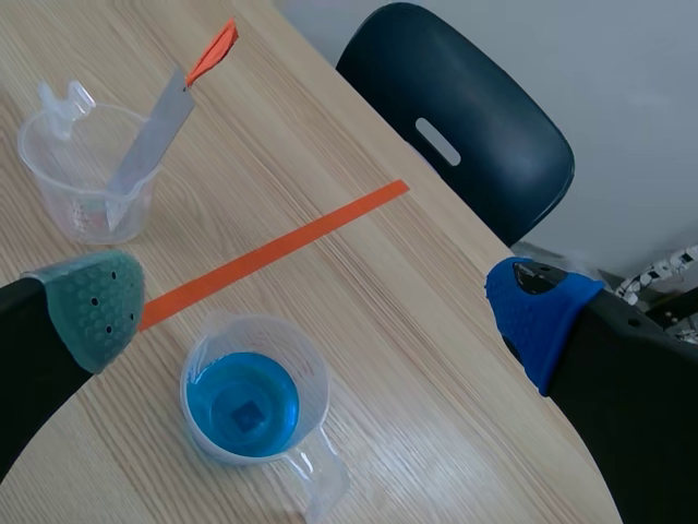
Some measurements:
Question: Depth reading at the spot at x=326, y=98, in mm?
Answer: 592 mm

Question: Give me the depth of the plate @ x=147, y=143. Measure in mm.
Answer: 333 mm

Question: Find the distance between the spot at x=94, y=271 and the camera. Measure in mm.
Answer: 91 mm

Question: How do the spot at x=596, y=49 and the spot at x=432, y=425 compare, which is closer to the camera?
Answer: the spot at x=432, y=425

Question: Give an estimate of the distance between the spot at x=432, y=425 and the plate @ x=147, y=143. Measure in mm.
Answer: 344 mm

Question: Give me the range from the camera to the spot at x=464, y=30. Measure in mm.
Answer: 1071 mm

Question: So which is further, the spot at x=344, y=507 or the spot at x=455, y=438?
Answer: the spot at x=455, y=438

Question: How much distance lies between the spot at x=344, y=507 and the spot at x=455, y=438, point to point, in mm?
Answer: 124 mm

